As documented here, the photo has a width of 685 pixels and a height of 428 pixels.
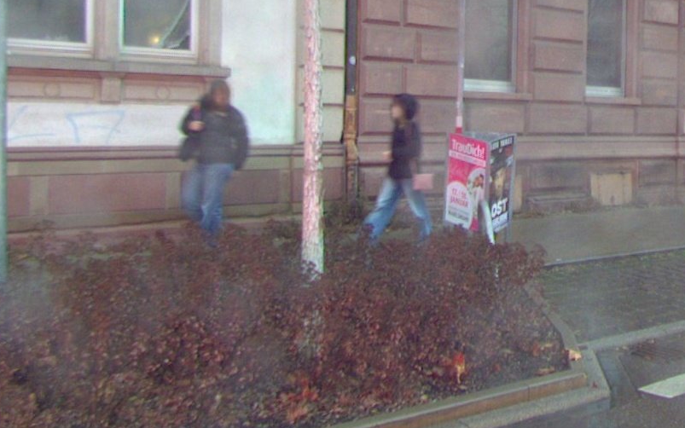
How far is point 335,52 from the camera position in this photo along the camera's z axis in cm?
996

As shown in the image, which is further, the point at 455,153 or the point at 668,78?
the point at 668,78

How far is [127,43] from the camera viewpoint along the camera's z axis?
9199mm

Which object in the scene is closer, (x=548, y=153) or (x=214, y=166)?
(x=214, y=166)

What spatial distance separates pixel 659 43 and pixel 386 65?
514cm

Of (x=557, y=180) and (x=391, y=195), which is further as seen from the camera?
(x=557, y=180)

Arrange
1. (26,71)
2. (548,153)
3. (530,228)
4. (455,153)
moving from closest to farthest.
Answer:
(455,153) < (26,71) < (530,228) < (548,153)

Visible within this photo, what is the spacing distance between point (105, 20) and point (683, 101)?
8844 millimetres

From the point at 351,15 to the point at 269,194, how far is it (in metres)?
2.22

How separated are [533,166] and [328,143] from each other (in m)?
3.17

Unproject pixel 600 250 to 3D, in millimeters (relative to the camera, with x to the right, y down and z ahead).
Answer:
(2722, 391, 8734)

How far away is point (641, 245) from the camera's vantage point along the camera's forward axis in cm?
902

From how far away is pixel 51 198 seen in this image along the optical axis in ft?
28.8

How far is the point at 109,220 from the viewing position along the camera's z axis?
9.03m

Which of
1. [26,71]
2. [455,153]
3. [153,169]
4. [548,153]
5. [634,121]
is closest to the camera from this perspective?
[455,153]

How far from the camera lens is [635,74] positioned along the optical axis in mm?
12534

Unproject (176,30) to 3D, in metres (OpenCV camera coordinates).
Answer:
(-1.72, -1.89, 9.35)

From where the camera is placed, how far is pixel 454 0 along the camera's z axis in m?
10.7

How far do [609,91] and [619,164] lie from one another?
111 cm

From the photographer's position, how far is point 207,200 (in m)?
8.65

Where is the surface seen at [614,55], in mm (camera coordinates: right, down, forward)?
(4207, -2347, 12559)

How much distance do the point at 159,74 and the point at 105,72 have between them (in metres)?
0.53

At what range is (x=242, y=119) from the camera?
28.2 feet
